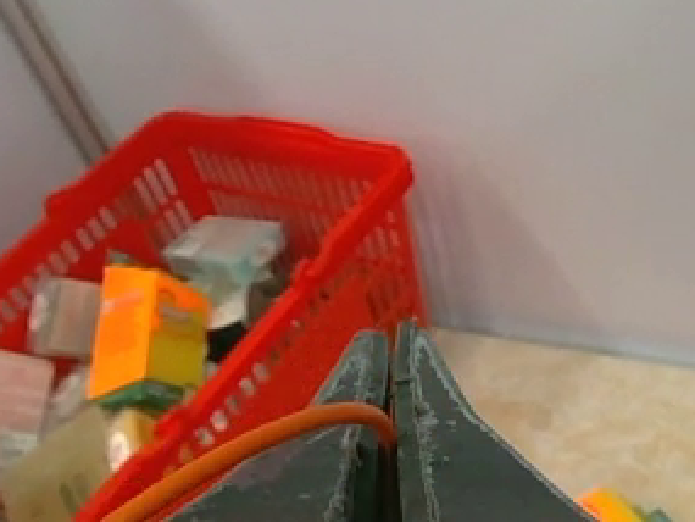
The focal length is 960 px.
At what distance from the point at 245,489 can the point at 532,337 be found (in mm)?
863

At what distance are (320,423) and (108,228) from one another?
2.800 ft

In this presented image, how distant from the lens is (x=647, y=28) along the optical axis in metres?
0.64

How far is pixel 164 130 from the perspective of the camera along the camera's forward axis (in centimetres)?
94.3

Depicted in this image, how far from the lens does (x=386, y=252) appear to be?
791mm

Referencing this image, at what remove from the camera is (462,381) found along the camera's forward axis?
90.1cm

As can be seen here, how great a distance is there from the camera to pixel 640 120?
27.39 inches

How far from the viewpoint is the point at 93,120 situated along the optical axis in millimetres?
1026

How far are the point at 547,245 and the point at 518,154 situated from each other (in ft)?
0.32

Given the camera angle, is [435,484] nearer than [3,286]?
Yes

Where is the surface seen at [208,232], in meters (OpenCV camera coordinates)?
(-0.136, -0.029, 0.961)

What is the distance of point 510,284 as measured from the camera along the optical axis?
895 millimetres

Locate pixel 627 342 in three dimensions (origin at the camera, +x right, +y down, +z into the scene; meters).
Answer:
(0.260, 0.075, 0.872)

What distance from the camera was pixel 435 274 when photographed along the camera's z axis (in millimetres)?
939

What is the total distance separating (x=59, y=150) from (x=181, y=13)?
24.4cm

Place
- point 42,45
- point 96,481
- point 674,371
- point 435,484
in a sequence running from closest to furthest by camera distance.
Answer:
1. point 435,484
2. point 96,481
3. point 674,371
4. point 42,45

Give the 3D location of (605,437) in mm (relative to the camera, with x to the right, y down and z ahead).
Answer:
(219, 149, 800)

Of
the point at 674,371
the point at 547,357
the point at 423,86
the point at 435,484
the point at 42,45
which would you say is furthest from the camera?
the point at 42,45

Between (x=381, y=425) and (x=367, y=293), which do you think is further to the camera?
(x=367, y=293)

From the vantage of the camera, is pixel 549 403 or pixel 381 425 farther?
pixel 549 403

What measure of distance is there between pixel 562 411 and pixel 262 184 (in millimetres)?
351

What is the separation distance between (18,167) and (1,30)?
0.443 ft

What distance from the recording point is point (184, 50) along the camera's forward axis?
2.922 feet
